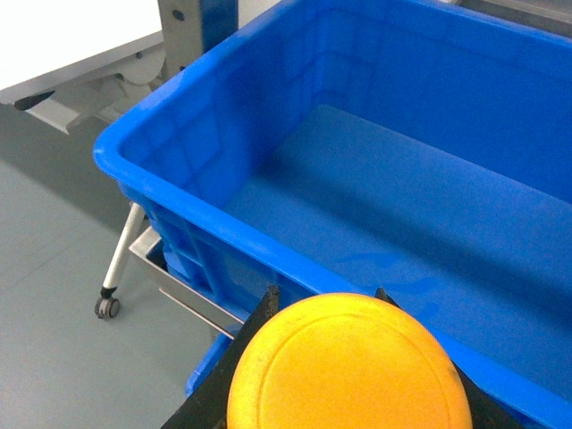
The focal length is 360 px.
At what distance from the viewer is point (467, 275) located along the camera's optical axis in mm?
367

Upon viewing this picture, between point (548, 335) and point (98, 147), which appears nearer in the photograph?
point (98, 147)

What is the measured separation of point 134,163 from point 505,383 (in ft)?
0.820

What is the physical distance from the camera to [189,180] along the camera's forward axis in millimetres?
313

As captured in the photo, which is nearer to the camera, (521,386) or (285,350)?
(285,350)

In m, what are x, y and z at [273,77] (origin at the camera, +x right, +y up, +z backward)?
(-0.018, 0.150, -0.361)

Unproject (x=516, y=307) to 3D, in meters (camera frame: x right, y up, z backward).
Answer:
(0.223, -0.083, -0.349)

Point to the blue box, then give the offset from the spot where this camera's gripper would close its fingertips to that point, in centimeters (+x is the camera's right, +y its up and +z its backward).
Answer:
(429, 206), offset (15.1, 4.3, -30.9)

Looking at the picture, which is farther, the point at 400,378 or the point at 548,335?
the point at 548,335

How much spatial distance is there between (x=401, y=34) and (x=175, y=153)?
10.68 inches

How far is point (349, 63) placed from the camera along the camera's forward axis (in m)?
0.425

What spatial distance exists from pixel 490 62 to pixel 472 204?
6.02 inches

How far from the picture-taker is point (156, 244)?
354mm

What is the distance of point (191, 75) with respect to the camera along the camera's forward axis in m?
0.269

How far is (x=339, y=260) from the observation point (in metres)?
0.371

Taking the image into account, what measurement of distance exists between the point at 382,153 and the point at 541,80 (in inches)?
6.84

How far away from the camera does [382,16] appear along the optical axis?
37.1 centimetres

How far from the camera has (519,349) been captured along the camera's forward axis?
1.071 feet
